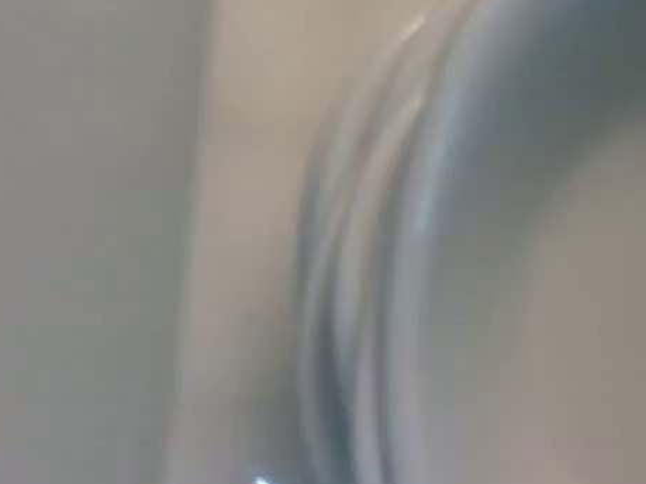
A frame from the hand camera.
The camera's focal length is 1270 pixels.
**Question:** Depth to point [254, 425], please. Reply in plain English.
**Answer:** 22.2 centimeters from the camera.

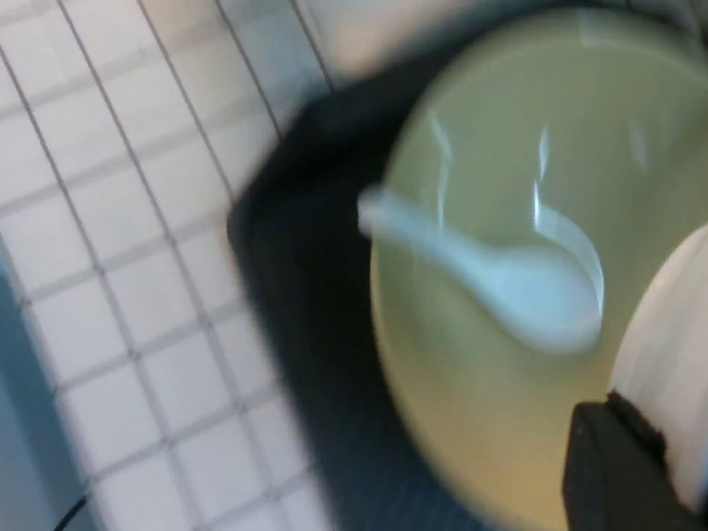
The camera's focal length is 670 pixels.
**Question:** Depth to point [282, 37], please. Reply in plain English.
**Answer:** 39.1 centimeters from the camera.

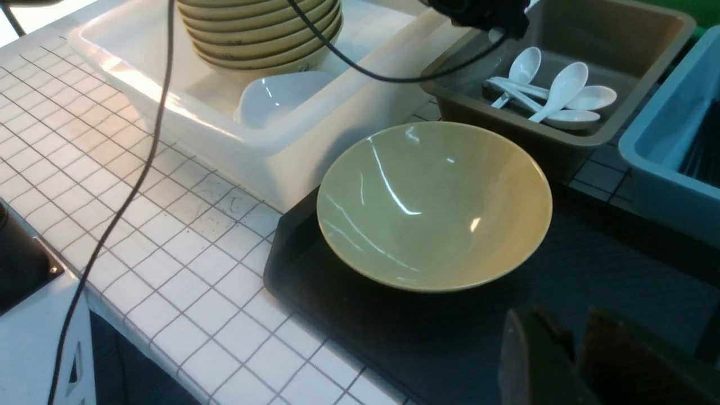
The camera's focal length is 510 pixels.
**Question:** Depth to point [381, 322], please. Reply in plain English.
**Answer:** 48.8 centimeters from the camera.

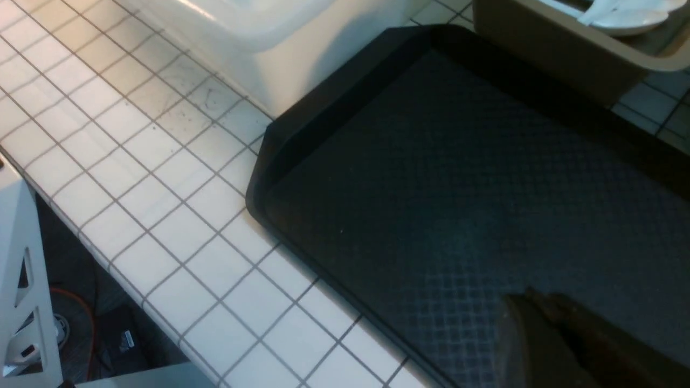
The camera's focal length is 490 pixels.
**Question:** Depth to point [302, 66], please. Reply in plain English.
**Answer:** 42.1 centimeters from the camera.

